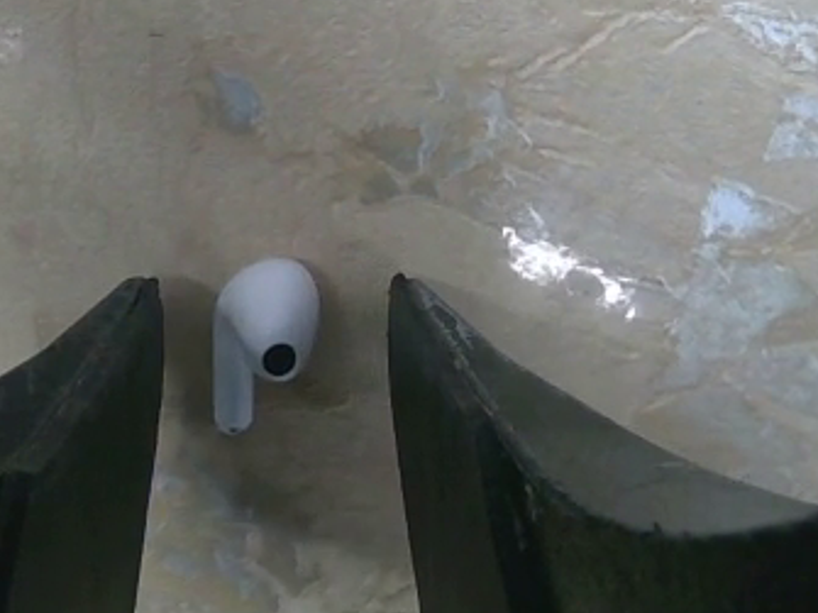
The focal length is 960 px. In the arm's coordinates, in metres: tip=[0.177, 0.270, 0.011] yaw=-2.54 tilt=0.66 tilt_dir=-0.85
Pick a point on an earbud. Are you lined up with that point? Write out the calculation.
Earbud: pixel (267, 311)
Spot straight below the gripper: (273, 301)
Gap right in the image ≈ 0.000 m
Gap up in the image ≈ 0.000 m
Image right, in the arm's axes = (cos(yaw), sin(yaw)) = (cos(-2.54), sin(-2.54)) = (-0.824, -0.566)
Image up, in the arm's axes = (-sin(yaw), cos(yaw)) = (0.566, -0.824)
Move = gap right · image right + gap up · image up = 0.000 · (-0.824, -0.566) + 0.000 · (0.566, -0.824) = (0.000, 0.000) m
Target = tip + move = (0.177, 0.270) + (0.000, 0.000) = (0.177, 0.270) m
Distance to move = √(0.000² + 0.000²) = 0.000 m
Lined up (within 0.02 m)? 0.000 < 0.02, so yes
